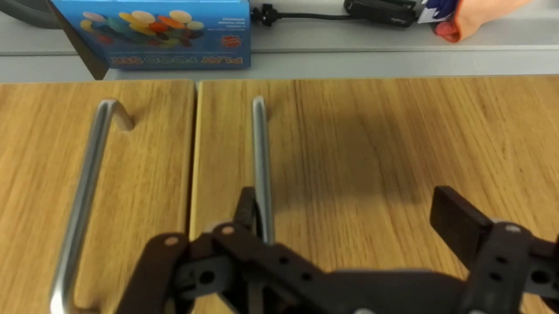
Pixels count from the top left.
- Compute the depth of point x=390, y=20 in camera coordinates. Tell me briefly.
- 73.0 cm, roughly.
- Compute the depth of point x=340, y=214 in camera coordinates. Tell me briefly.
- 17.4 cm, roughly.
- Compute the depth of point x=254, y=268 in camera coordinates. Tell me briefly.
- 9.2 cm, roughly.
- Compute the depth of point x=531, y=114 in camera coordinates. Tell me briefly.
- 21.5 cm, roughly.
- Compute the depth of point x=390, y=219 in camera coordinates. Tell me briefly.
- 17.4 cm, roughly.
- Compute the depth of point x=177, y=133 in camera coordinates. Tell me briefly.
- 19.2 cm, roughly.
- Give the depth of point x=441, y=146 relative to the camera. Tell me briefly.
- Around 19.9 cm.
